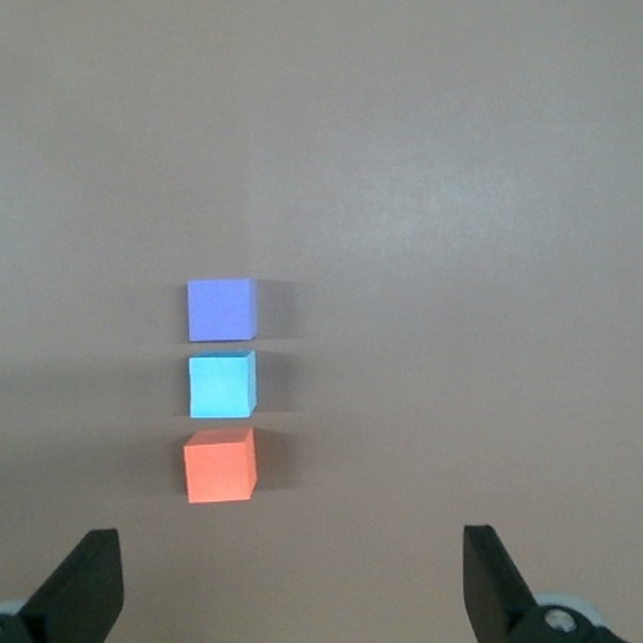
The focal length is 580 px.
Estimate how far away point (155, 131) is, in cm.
61.1
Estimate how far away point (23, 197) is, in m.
0.618
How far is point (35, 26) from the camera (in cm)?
60.1
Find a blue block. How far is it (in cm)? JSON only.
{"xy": [223, 374], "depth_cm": 58.5}
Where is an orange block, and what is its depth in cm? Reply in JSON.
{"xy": [218, 454], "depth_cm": 58.6}
